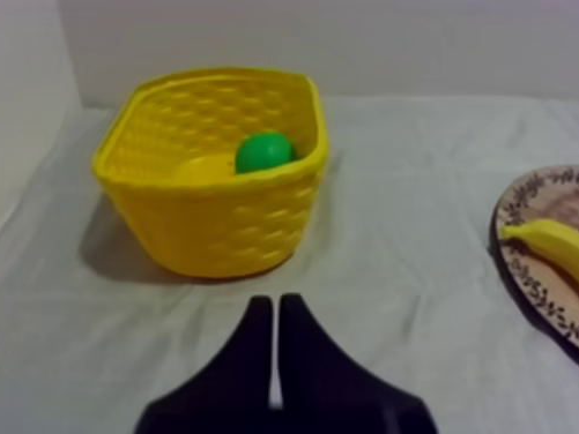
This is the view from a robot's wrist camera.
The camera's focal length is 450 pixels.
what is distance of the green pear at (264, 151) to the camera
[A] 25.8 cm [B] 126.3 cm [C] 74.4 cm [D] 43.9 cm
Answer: D
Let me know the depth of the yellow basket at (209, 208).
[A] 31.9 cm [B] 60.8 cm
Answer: A
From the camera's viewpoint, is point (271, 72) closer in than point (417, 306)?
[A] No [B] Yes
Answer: A
